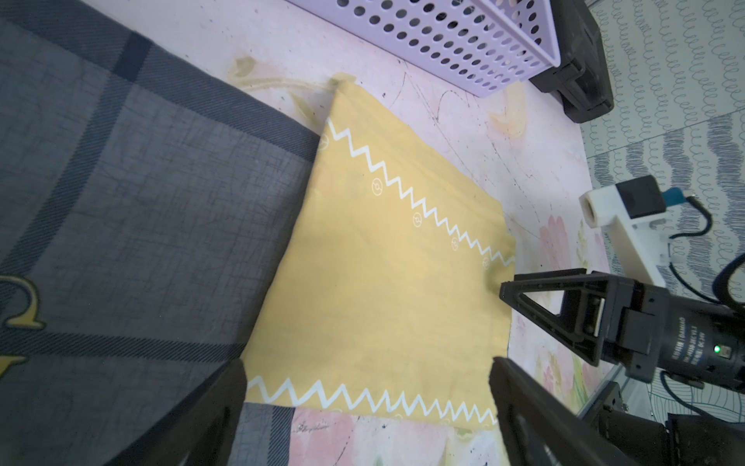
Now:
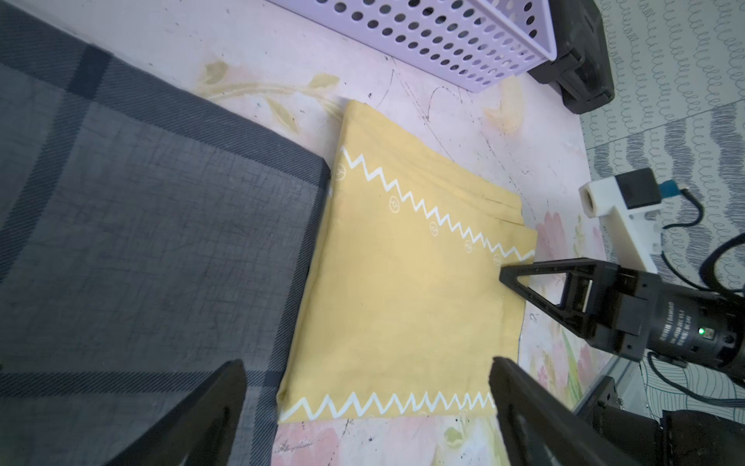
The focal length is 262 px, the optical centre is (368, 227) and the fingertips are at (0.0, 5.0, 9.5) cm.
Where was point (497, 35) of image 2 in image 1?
[505, 41]
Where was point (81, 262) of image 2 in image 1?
[119, 233]
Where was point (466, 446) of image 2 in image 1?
[475, 441]
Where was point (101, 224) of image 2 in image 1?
[137, 198]
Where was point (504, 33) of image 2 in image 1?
[511, 39]
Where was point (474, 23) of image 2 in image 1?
[484, 29]
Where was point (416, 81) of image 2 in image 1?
[426, 84]
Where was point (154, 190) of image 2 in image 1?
[186, 169]
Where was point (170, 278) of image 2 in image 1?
[198, 253]
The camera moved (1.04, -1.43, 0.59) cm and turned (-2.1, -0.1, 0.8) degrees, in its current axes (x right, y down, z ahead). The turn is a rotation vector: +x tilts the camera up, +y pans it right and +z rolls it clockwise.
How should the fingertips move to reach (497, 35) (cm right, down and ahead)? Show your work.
In image 1: (505, 41)
Lens distortion: small
Corrected for the turn = (505, 41) rotated by (2.1, 0.1, -0.8) degrees = (507, 24)
Shift in y = 24 - 35 = -11 px
Pixels from centre = 24 - 227 = -203 px
Depth = (focal length * move down - pixels from centre * move ahead) / shift = (262 * (-1.43) - (-203) * 0.59) / (-11) = (-374.66 - (-119.77)) / (-11) = -254.89 / (-11) = 23.2 cm
Right of the camera ≈ 11.5 cm
Down from the camera ≈ -16.0 cm
From the fingertips = (right, down, depth) - fingertips = (11.5, -16.0, 23.2) - (0.0, 5.0, 9.5) = (11.5, -21.0, 13.7) cm
If I closed now, would that point be between the fingertips? no
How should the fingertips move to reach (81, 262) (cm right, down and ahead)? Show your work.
In image 1: (119, 233)
Lens distortion: small
Corrected for the turn = (119, 233) rotated by (2.1, 0.1, -0.8) degrees = (120, 227)
Shift in x = 120 - 81 = 39 px
Pixels from centre = 120 - 368 = -248 px
Depth = (focal length * move right - pixels from centre * move ahead) / shift = (262 * 1.04 - (-248) * 0.59) / 39 = (272.48 - (-146.32)) / 39 = 418.8 / 39 = 10.7 cm
Right of the camera = (x - centre x) * depth / focal length = (81 - 368) * 10.7 / 262 = -11.7 cm
Down from the camera = (y - centre y) * depth / focal length = (262 - 227) * 10.7 / 262 = 1.4 cm
From the fingertips = (right, down, depth) - fingertips = (-11.7, 1.4, 10.7) - (0.0, 5.0, 9.5) = (-11.7, -3.6, 1.2) cm
If I closed now, would that point be between the fingertips? no
